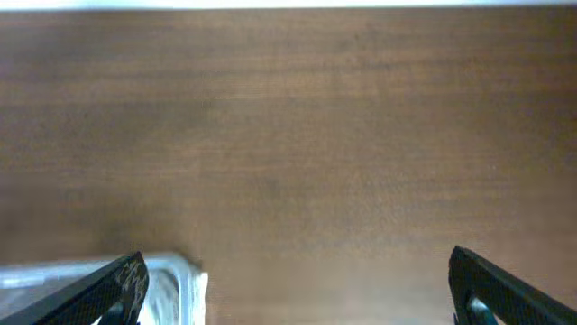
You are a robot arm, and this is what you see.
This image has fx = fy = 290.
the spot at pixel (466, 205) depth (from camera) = 0.34 meters
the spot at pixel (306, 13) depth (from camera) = 0.42 meters
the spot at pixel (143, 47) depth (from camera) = 0.39 meters
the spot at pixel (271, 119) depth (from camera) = 0.37 meters
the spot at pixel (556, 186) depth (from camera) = 0.36 meters
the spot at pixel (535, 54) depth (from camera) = 0.42 meters
